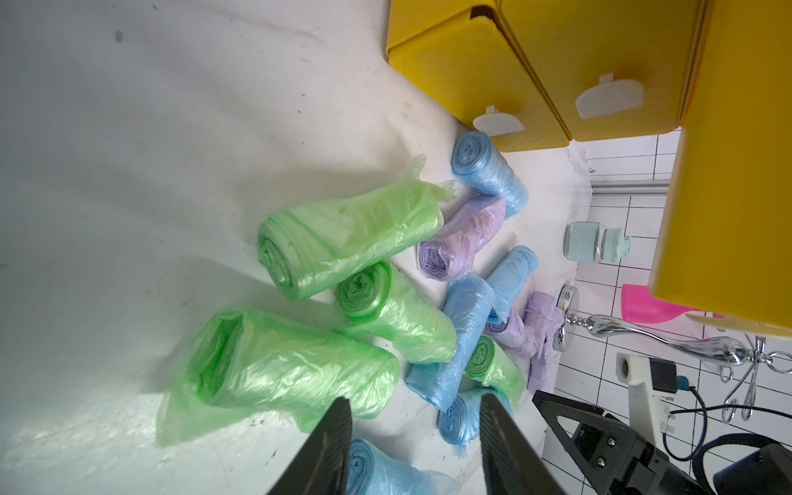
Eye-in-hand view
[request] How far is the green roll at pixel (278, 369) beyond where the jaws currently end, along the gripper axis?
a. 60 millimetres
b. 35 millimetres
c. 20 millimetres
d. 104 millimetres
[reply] c. 20 millimetres
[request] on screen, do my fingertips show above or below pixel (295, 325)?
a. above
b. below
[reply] b. below
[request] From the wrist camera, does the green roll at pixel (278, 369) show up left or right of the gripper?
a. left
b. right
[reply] a. left
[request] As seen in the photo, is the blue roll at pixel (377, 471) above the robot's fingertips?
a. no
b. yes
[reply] a. no
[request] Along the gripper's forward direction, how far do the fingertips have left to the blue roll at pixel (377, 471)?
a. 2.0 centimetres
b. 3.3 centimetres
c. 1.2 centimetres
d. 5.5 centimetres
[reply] b. 3.3 centimetres
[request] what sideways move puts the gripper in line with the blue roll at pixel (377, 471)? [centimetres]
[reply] left: 1.9 centimetres
